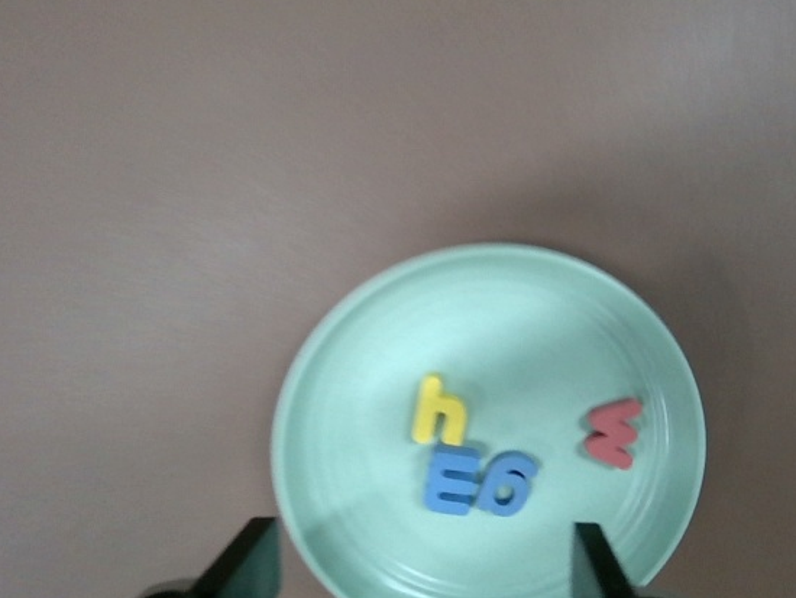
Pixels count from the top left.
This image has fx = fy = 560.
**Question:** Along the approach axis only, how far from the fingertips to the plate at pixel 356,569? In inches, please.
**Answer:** 4.3

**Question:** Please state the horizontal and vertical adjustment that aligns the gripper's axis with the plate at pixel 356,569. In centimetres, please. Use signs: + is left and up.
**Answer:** 4.2, -6.1

